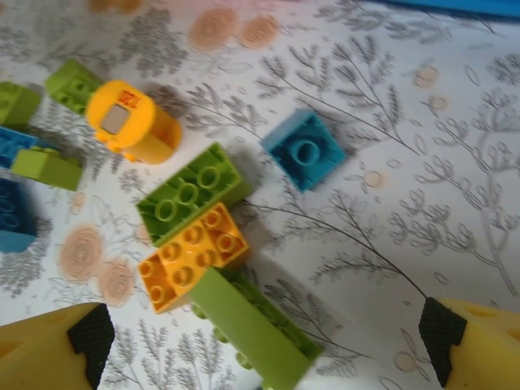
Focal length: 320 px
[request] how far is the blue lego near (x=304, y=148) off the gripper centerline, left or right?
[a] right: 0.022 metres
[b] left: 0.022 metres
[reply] [a] right: 0.022 metres
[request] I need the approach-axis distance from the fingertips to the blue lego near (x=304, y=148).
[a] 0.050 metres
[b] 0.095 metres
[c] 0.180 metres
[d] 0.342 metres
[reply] [b] 0.095 metres
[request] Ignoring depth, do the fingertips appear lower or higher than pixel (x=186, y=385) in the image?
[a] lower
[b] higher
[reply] [b] higher
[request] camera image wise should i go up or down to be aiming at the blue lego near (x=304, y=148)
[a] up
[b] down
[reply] [a] up
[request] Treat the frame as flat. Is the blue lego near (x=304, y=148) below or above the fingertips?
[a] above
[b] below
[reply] [a] above
